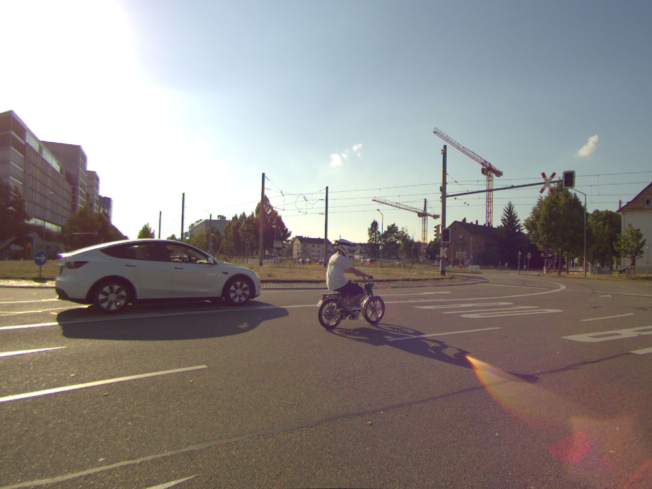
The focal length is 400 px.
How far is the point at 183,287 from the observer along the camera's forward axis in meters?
9.67

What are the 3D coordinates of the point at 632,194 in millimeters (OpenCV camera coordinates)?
(59886, -9395, 76523)

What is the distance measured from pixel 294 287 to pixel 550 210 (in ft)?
151

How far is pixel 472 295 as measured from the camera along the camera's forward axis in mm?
14287

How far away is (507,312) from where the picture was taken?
10177mm

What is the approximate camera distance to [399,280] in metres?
19.4

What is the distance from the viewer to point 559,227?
48972 mm

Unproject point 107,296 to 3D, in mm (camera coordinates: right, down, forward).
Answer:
(-4676, 1085, 8765)

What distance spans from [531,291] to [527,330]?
10.3 m

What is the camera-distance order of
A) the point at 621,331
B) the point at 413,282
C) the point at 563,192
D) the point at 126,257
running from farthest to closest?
1. the point at 563,192
2. the point at 413,282
3. the point at 126,257
4. the point at 621,331

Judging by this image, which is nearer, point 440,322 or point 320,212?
point 440,322

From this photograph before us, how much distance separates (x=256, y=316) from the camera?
340 inches

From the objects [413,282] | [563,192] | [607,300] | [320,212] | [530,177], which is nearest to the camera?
[607,300]

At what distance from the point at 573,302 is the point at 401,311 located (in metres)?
6.90

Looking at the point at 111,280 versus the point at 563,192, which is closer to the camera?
the point at 111,280

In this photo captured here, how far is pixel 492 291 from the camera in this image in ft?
52.1

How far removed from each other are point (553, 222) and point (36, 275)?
53038 millimetres

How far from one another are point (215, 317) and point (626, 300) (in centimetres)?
1416

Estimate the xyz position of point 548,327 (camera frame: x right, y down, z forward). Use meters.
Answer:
(4.62, 1.66, 8.16)

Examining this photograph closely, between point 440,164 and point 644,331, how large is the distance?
20.6m

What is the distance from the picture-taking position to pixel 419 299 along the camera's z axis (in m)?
12.6

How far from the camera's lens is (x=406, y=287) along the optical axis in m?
17.1

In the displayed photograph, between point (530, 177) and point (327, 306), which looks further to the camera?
point (530, 177)
